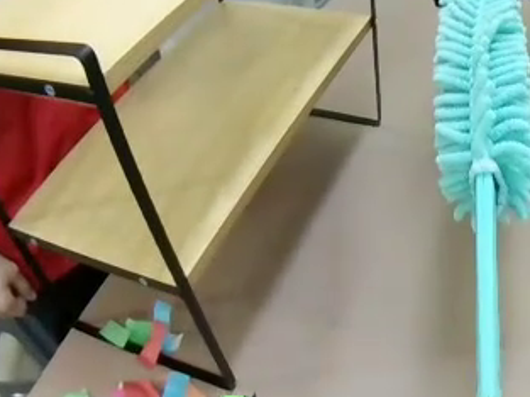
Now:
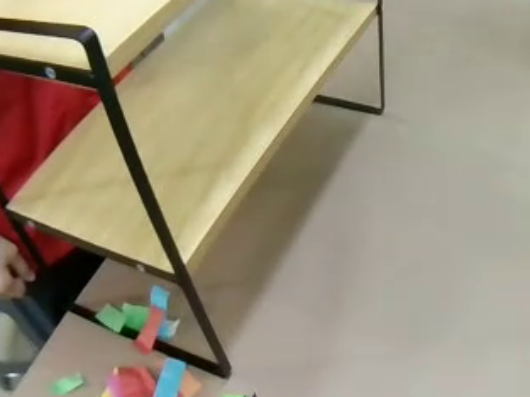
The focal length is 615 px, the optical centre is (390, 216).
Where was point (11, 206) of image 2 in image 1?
[13, 224]
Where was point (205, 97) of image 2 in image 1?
[203, 112]
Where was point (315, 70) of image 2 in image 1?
[312, 82]
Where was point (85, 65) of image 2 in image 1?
[84, 81]
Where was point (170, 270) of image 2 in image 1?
[172, 283]
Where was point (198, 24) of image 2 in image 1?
[194, 41]
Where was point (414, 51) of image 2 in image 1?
[408, 63]
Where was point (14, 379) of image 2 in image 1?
out of view
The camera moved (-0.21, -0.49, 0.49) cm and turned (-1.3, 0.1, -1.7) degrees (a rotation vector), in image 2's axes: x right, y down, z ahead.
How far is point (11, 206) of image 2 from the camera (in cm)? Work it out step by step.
Match in image 1: (13, 224)
Lens distortion: too large to triangulate
Estimated depth ~ 46.9 cm
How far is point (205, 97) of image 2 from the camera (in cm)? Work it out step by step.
Match in image 1: (203, 112)
Lens distortion: too large to triangulate
Estimated depth ~ 55.6 cm
